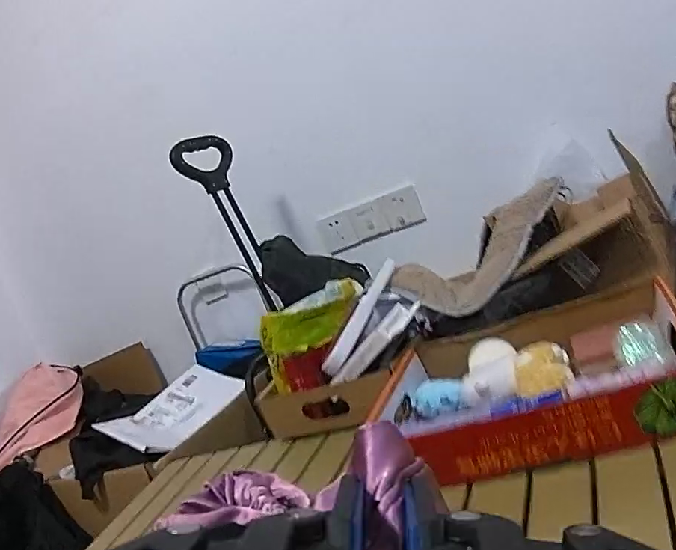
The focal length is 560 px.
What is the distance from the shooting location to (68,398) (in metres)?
1.579

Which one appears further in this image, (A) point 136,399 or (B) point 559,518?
(A) point 136,399

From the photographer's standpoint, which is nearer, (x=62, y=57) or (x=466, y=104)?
(x=466, y=104)

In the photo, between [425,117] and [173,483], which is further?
[425,117]

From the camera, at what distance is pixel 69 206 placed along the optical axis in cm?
164.1

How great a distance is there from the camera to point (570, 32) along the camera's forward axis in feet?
3.283

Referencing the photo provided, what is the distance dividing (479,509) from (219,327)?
1200 mm

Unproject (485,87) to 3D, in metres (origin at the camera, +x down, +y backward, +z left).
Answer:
(-0.406, -1.108, -0.302)

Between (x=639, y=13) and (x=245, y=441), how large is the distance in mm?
1189

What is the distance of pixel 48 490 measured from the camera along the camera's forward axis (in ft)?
3.563

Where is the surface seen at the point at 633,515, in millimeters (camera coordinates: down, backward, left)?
(174, -344, -220)

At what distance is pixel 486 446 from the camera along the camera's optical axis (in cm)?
46.4

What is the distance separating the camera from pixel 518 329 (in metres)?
0.643

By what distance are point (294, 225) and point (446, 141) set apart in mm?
432

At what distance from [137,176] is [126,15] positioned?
47.4 centimetres

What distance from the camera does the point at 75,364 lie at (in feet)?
6.080

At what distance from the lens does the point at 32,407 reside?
1544mm

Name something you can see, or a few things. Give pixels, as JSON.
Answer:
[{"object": "trolley", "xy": [231, 224]}]
